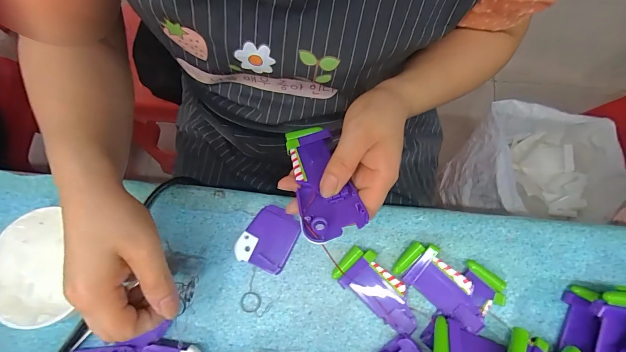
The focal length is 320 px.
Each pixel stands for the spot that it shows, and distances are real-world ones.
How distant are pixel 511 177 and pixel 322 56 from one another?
21.88 inches

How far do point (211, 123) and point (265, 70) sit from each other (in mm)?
198

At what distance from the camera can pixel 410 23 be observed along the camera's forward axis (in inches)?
10.39

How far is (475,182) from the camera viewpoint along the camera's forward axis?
696 millimetres

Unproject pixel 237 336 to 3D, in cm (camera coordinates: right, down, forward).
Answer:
(-7.1, 15.2, 29.7)

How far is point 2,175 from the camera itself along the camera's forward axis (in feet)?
1.160

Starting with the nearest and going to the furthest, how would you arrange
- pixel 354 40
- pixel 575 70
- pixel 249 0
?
pixel 249 0
pixel 354 40
pixel 575 70

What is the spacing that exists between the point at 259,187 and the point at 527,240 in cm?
33.1

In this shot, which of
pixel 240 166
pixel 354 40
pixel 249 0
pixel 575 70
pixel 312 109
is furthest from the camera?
pixel 575 70

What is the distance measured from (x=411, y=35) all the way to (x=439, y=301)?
240mm

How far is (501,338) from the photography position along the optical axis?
0.924 ft

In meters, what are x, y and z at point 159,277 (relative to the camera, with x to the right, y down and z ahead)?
(-0.114, 0.076, 0.237)

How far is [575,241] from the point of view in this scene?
302 millimetres

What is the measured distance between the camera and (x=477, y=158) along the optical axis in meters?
0.700

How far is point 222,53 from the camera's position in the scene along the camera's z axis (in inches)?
11.20

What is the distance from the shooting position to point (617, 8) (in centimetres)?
145.1

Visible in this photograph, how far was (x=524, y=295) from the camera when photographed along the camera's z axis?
29.1 centimetres

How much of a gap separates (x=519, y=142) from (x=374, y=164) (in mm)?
647

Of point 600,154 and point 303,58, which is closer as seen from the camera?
point 303,58

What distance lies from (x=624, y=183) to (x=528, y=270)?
0.589 m

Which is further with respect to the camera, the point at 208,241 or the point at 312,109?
the point at 312,109

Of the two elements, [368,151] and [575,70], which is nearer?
[368,151]

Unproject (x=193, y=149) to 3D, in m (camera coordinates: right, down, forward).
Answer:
(-0.175, -0.038, 0.475)
